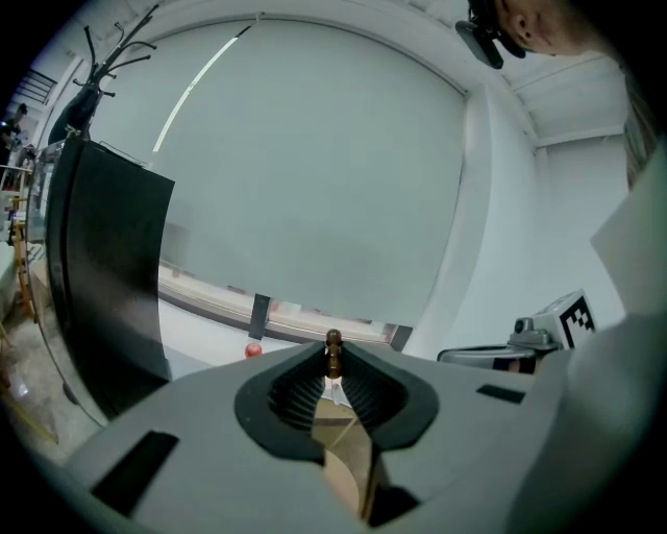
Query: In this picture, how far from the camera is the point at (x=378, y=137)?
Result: Approximately 24.7 in.
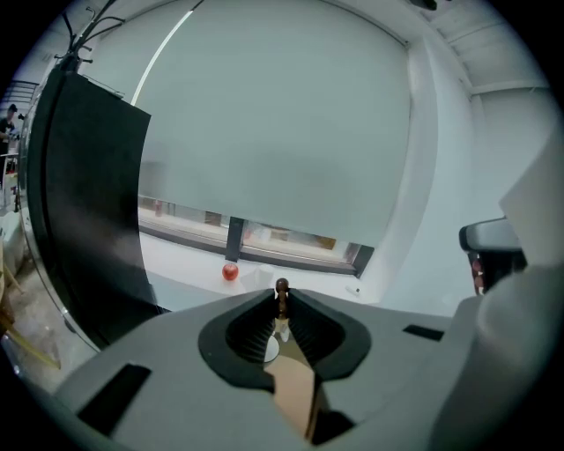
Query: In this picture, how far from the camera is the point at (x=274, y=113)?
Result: Approximately 19.4 in.
